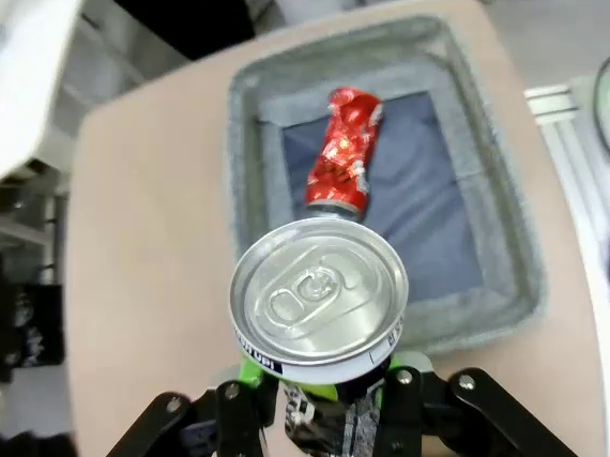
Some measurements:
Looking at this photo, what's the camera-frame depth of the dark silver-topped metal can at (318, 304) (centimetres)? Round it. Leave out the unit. 12
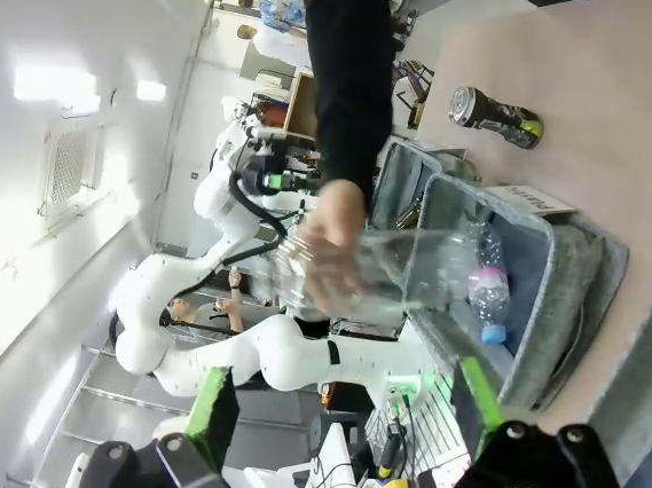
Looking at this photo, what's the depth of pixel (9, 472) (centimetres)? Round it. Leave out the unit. 206
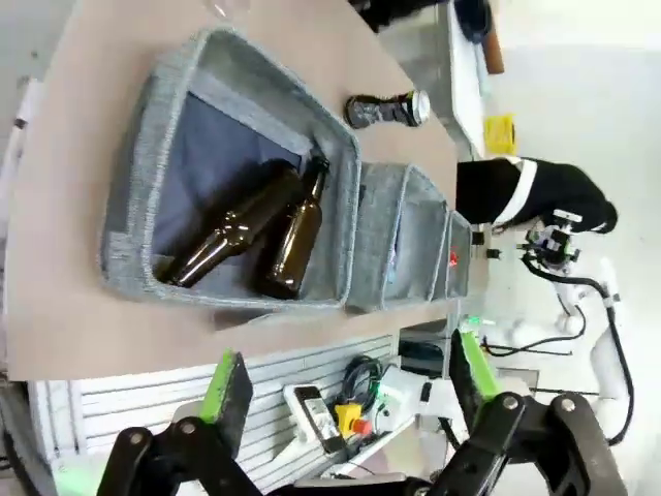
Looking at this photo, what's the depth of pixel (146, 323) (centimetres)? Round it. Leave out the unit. 31
